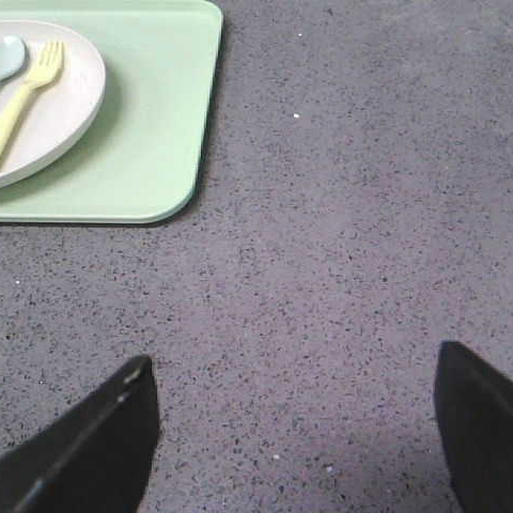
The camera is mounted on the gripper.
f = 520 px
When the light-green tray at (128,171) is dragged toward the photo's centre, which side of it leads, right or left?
right
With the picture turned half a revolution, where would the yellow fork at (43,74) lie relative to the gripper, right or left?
right
